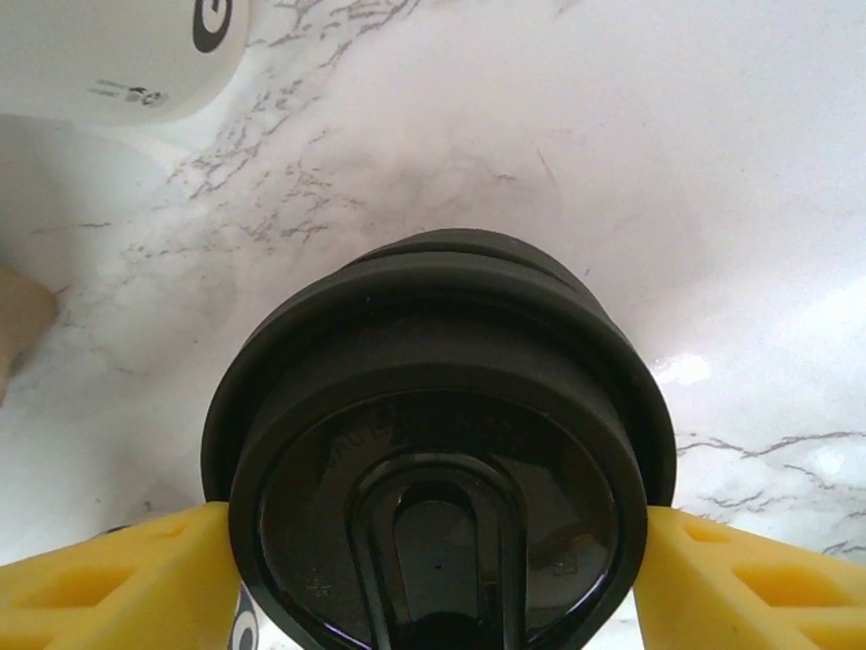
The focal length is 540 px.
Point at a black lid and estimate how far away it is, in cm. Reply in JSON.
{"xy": [437, 450], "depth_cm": 8.0}
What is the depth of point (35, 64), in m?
0.089
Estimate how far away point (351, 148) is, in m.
0.147
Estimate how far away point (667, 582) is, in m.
0.078
